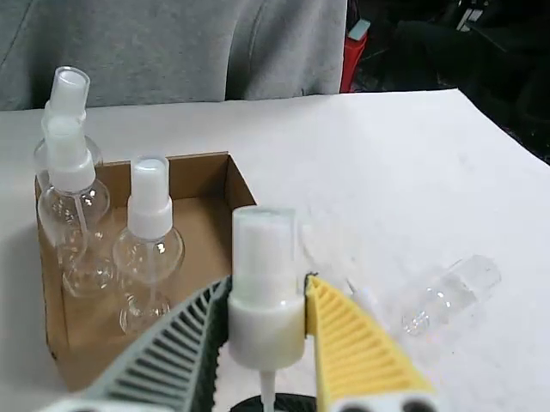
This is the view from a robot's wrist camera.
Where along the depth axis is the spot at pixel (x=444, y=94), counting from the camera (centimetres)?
The spot at pixel (x=444, y=94) sits about 70.3 cm away.
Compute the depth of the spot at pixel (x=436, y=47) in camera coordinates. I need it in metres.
That's 1.696 m.
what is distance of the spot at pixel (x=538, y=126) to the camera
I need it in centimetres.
It's roughly 163.9 cm from the lens.
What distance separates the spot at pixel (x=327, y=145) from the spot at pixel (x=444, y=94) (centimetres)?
approx 33.0 cm
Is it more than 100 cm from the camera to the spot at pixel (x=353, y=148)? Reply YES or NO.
NO
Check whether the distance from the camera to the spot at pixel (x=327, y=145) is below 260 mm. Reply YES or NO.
NO
